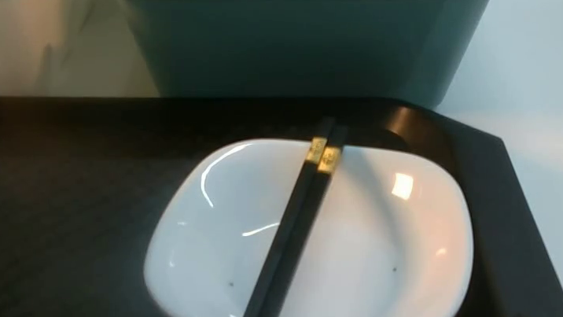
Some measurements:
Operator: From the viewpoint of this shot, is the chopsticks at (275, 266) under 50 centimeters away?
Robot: Yes.
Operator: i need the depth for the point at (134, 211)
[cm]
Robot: 34.5 centimeters.
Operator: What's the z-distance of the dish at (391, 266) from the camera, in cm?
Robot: 29.9 centimeters.
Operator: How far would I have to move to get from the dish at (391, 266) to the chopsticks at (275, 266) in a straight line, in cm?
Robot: 6.0 centimeters.
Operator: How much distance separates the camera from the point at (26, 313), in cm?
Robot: 29.5 centimeters.
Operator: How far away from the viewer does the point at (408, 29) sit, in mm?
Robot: 361 millimeters.
